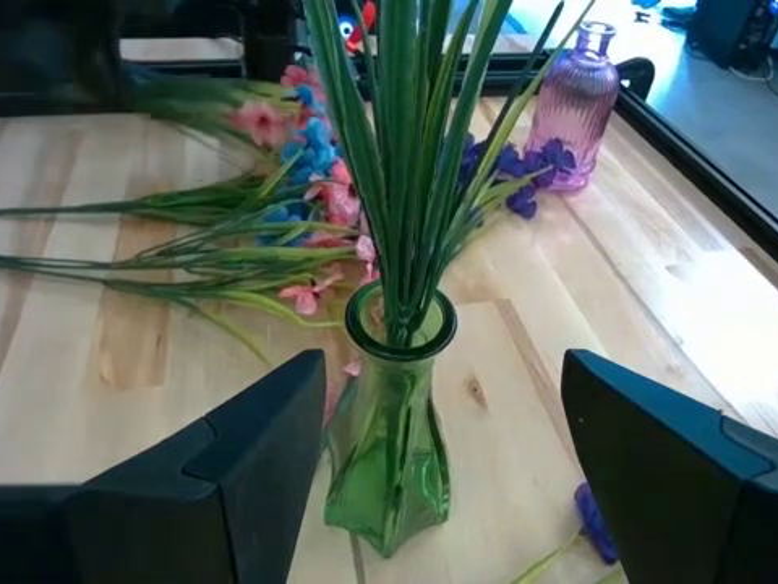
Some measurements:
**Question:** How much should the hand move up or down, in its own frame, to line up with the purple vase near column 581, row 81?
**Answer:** Up 6.0 cm.

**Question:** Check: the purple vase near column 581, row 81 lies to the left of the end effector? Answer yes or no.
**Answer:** No

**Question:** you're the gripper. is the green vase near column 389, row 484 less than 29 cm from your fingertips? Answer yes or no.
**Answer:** Yes

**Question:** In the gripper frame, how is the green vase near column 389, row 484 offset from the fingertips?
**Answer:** Left 1.8 cm; down 9.4 cm; forward 7.5 cm.

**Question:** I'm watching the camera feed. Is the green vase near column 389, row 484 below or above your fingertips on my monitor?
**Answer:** Below.

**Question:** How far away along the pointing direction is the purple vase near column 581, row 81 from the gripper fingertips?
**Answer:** About 34.2 cm.

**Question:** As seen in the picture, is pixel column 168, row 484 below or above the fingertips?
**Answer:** Below.

